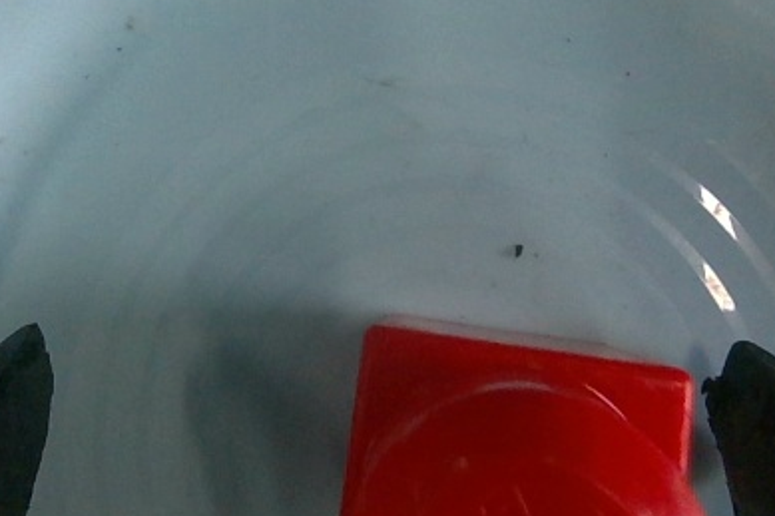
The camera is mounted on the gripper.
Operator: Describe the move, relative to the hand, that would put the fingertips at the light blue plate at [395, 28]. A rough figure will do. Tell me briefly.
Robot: 3 mm to the right, 31 mm up and 34 mm forward in the gripper frame.
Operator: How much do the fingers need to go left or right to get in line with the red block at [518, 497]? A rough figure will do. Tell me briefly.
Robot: 10 mm to the right.
